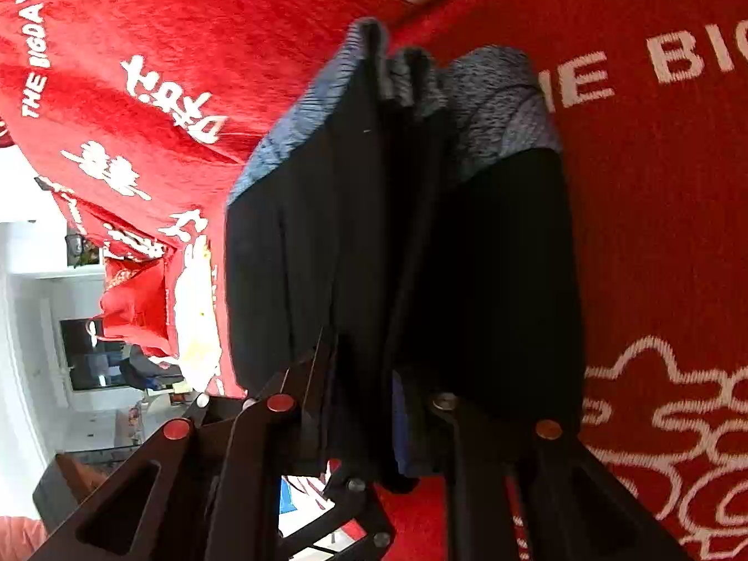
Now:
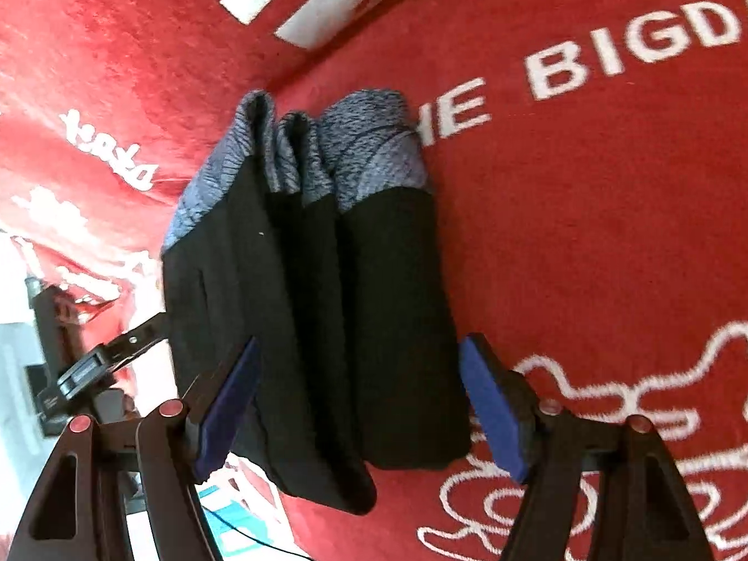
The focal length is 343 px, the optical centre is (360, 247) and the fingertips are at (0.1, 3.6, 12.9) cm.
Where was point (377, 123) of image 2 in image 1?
[514, 81]
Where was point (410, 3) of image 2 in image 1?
out of view
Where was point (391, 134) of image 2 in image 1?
[529, 94]
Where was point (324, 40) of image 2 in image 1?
out of view
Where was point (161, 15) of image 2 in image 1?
out of view
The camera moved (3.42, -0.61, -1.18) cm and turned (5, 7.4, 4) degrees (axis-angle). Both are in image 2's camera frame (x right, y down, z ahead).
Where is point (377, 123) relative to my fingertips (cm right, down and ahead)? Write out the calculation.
Same point in image 1: (514, 81)
Lens distortion: too large to triangulate
Estimated depth: about 14.1 cm
Right of the camera: about 0.7 cm
Down from the camera: about -5.3 cm
Offset = (right, down, depth) - fingertips = (0.7, -5.3, 14.1) - (0.1, 3.6, 12.9) = (0.6, -8.9, 1.2) cm
Between the fingers? no
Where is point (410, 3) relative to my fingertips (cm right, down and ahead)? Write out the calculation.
Same point in image 1: out of view, so can't triangulate
Estimated depth: about 14.8 cm
Right of the camera: about 2.6 cm
Down from the camera: about -13.1 cm
Offset = (right, down, depth) - fingertips = (2.6, -13.1, 14.8) - (0.1, 3.6, 12.9) = (2.5, -16.7, 1.9) cm
Between the fingers? no
